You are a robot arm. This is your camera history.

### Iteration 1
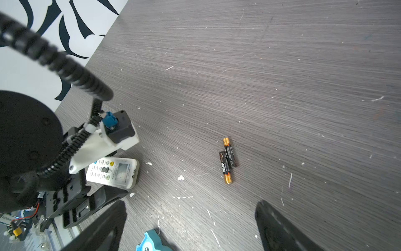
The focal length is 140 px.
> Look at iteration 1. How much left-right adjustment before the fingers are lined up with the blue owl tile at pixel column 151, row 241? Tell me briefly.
Best guess: 54mm to the left.

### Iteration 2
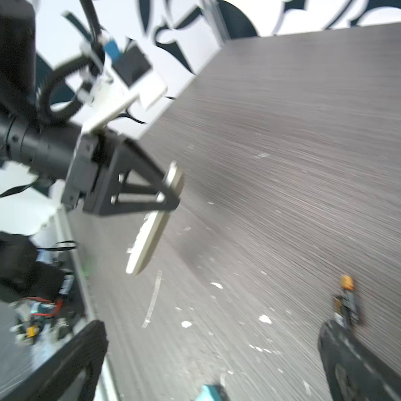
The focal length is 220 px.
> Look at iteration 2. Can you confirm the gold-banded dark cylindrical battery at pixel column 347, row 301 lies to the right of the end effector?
Yes.

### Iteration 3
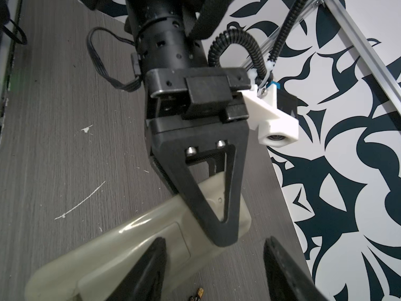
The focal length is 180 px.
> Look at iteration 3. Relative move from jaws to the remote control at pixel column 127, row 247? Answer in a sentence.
Move the gripper 49mm to the left, 8mm down and 5mm forward.

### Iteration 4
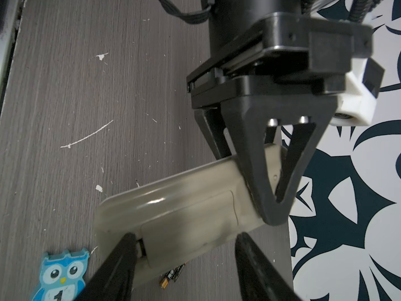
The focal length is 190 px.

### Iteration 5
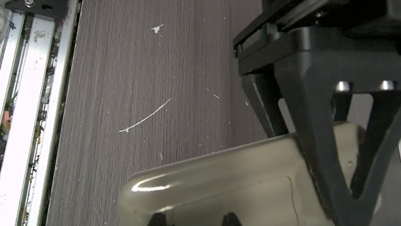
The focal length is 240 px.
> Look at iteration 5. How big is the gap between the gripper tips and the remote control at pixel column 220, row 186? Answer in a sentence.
Distance is 18mm.
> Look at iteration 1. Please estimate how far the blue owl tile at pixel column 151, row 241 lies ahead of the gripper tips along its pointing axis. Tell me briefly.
49mm along the approach axis.
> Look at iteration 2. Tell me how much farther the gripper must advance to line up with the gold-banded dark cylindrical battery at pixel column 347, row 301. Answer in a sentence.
The gold-banded dark cylindrical battery at pixel column 347, row 301 is 90mm ahead.
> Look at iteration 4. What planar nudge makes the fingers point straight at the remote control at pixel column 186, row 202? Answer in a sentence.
I'd say 1mm to the right and 9mm up.
